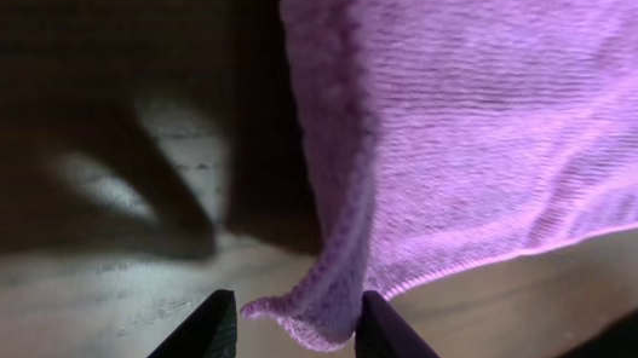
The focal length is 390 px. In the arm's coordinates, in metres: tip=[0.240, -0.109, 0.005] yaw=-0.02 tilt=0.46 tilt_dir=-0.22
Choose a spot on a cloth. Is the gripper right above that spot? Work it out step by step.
Cloth: at (484, 61)
Going straight down, the gripper lands at: (288, 310)
Error right in the image: about 0.063 m
Error up in the image: about 0.050 m
Image right, in the arm's axes = (cos(yaw), sin(yaw)) = (cos(-0.02), sin(-0.02)) = (1.000, -0.020)
Image up, in the arm's axes = (-sin(yaw), cos(yaw)) = (0.020, 1.000)
Move = error right * image right + error up * image up = 0.063 * (1.000, -0.020) + 0.050 * (0.020, 1.000) = (0.064, 0.049) m
Goal = tip + move = (0.240, -0.109) + (0.064, 0.049) = (0.304, -0.060) m
Length of the move = sqrt(0.064^2 + 0.049^2) = 0.081 m
Lined up (within 0.02 m)? 0.081 >= 0.02, so no
